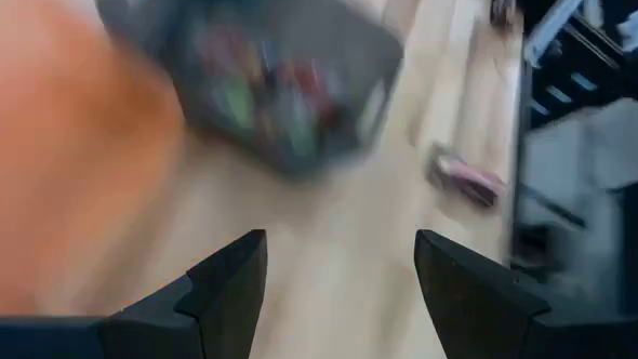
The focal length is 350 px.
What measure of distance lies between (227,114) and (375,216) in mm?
159

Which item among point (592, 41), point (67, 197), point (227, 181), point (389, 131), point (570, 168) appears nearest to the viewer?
point (67, 197)

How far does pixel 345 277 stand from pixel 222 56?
0.215m

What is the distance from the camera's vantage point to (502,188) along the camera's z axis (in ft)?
1.230

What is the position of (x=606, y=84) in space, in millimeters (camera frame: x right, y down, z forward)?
(519, -171, 638)

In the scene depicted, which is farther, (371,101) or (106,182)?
(371,101)

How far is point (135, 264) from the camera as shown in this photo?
23.4 cm

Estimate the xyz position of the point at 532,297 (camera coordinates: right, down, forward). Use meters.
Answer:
(0.039, 0.022, 0.064)

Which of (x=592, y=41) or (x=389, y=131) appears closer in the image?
(x=389, y=131)

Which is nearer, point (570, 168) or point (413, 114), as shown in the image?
point (413, 114)

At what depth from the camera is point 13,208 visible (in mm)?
216

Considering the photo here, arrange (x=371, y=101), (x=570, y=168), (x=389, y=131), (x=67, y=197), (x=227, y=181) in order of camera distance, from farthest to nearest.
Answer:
(x=570, y=168)
(x=389, y=131)
(x=371, y=101)
(x=227, y=181)
(x=67, y=197)

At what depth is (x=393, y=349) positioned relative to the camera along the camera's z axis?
11.34 inches

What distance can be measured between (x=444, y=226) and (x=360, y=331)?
0.141 m

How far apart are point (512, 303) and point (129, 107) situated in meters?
0.280

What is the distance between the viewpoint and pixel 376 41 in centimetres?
30.0

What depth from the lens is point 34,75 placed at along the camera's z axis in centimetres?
24.8

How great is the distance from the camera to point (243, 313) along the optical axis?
0.081 m

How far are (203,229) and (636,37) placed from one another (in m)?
0.773

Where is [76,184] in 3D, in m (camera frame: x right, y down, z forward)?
(-0.166, 0.003, 0.235)

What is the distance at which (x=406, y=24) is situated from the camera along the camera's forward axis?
1.443 ft

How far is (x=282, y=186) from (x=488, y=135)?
0.279 metres

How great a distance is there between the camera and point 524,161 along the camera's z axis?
443 mm
